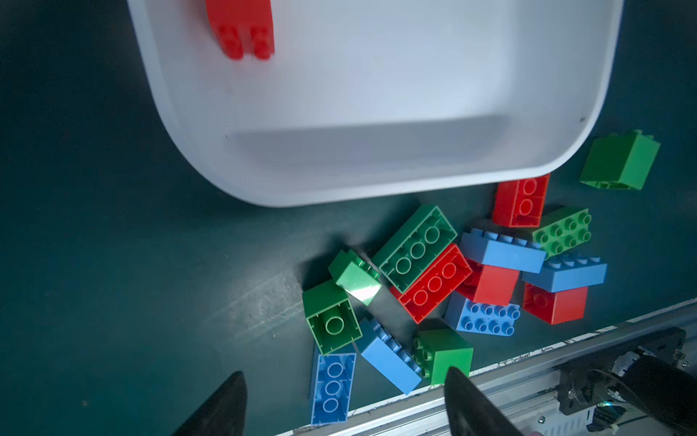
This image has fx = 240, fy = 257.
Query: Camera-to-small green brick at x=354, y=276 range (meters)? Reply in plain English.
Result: Its depth is about 0.176 meters.
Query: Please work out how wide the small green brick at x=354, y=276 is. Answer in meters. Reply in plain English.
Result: Best guess: 0.024 meters.
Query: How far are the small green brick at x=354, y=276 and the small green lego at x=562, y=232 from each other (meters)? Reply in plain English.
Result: That's roughly 0.199 meters.
